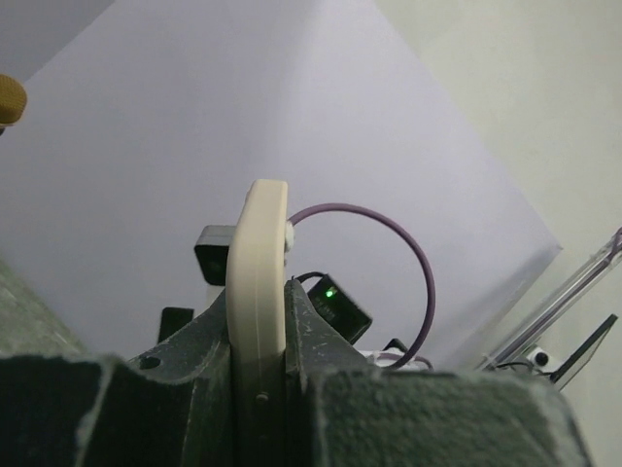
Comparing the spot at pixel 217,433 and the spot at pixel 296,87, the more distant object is the spot at pixel 296,87.
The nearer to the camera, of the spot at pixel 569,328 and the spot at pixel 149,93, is the spot at pixel 149,93.
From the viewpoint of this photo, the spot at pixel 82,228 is 777 millimetres away.
